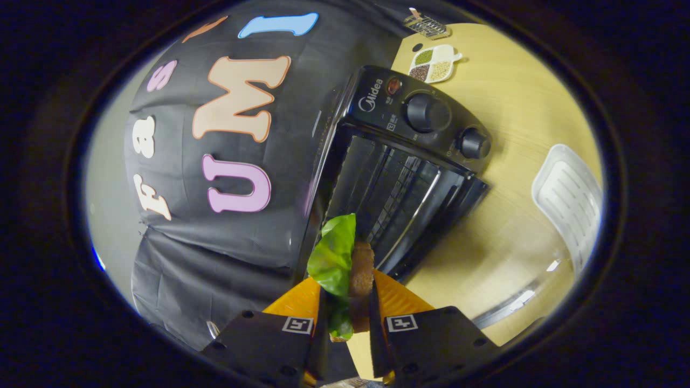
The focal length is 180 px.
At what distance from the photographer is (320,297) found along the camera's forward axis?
0.294 feet

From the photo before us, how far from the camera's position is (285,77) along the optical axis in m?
0.401

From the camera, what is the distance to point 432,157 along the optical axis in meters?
0.141

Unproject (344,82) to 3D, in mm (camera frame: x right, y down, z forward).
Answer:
(-17, -451, 456)

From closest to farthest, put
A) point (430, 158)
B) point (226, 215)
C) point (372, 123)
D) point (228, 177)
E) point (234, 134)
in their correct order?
point (372, 123) → point (430, 158) → point (234, 134) → point (228, 177) → point (226, 215)

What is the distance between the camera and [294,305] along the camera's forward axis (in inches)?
3.14

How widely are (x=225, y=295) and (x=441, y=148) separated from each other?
1169 mm

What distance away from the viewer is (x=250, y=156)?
54.3 centimetres

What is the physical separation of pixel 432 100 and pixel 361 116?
0.055 metres

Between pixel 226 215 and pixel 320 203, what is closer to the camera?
pixel 320 203

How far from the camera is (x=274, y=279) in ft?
2.748

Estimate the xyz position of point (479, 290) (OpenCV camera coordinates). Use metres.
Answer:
(0.167, 0.131, 0.150)

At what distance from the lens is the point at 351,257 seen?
113 millimetres

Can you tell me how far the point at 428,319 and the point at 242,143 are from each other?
671 mm

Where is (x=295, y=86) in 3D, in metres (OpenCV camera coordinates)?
(-0.171, -0.421, 0.431)

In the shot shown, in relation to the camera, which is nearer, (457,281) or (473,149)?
(473,149)

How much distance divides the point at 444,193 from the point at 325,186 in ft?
0.486

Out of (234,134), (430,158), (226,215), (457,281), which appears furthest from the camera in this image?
(226,215)

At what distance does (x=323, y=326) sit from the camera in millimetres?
62

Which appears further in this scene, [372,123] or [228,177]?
[228,177]

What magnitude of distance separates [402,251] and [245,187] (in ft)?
2.084

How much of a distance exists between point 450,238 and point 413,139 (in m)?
0.186

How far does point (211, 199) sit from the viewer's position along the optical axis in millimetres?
611
